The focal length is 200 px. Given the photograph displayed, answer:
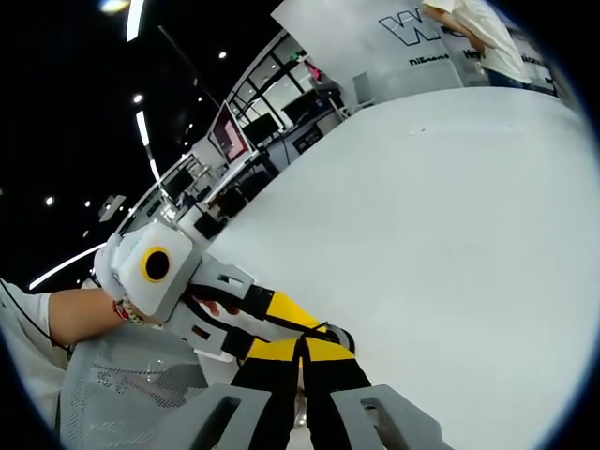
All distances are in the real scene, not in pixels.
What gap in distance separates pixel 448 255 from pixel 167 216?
18.510 ft

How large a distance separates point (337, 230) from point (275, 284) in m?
0.109

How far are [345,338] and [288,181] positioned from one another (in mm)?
492

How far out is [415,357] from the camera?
10.2cm

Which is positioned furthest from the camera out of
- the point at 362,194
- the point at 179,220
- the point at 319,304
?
the point at 179,220

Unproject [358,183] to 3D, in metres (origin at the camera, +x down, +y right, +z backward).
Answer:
(-0.098, 0.096, -0.317)

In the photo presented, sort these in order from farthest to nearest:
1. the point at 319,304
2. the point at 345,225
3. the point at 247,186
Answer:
the point at 247,186, the point at 345,225, the point at 319,304

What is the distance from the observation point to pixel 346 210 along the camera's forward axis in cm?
27.9

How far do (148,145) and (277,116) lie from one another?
2.760m

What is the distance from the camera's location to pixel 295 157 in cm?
204.7

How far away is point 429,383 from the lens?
0.082m

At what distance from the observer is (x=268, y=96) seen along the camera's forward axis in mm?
3299

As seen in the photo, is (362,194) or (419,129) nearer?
(362,194)

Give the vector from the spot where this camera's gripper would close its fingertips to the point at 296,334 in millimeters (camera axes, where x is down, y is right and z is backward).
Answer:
(28, -9, -51)

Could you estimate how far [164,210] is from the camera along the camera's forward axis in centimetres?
430.3

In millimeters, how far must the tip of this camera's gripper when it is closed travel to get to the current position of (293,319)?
18

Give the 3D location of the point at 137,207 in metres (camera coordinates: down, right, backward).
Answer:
(-0.910, -4.507, -3.995)

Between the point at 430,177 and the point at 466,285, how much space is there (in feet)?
0.551

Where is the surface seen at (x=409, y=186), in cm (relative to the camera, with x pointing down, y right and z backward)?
(-7.4, 14.6, -23.4)

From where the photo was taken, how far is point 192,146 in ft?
14.626

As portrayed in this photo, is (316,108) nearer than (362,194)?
No

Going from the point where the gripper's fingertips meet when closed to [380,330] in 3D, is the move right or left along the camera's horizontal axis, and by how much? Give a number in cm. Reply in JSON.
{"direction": "right", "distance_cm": 5.7}

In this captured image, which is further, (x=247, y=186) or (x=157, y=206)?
(x=157, y=206)

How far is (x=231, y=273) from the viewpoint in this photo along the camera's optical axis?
0.166 m

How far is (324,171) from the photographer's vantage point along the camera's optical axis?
1.472 feet

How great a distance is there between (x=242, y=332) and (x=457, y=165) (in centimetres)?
32.2

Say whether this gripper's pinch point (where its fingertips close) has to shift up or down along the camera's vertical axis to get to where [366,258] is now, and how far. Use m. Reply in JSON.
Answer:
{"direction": "up", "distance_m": 0.044}
